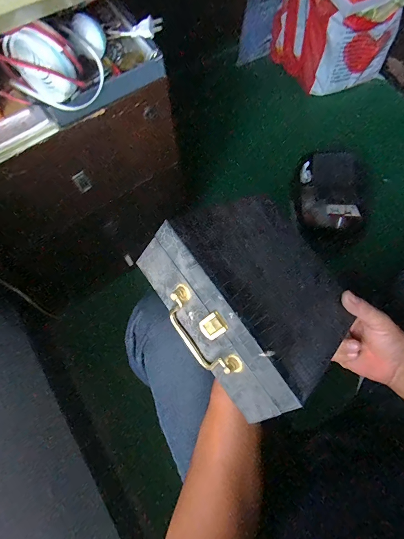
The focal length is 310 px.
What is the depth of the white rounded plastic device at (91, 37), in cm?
43.2
